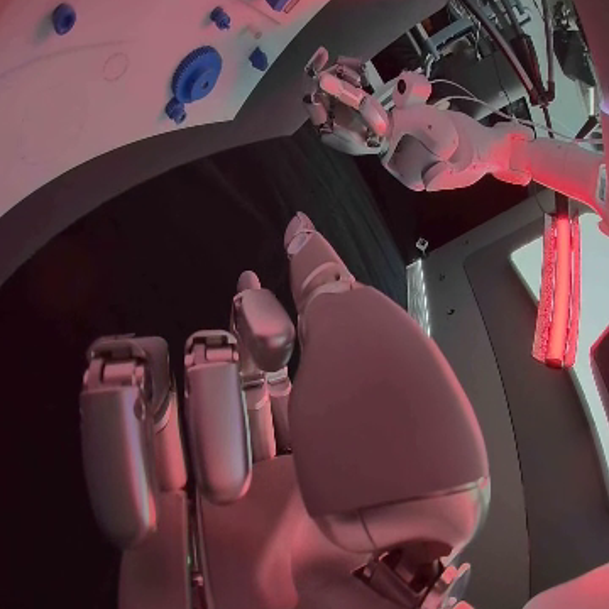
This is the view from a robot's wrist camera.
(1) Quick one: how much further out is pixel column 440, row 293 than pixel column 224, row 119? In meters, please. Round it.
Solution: 1.73 m.
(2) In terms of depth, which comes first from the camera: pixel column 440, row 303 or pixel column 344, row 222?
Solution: I'd say pixel column 344, row 222.
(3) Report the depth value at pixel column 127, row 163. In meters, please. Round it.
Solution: Roughly 0.22 m.
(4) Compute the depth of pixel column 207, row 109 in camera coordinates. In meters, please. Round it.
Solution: Estimated at 0.27 m.
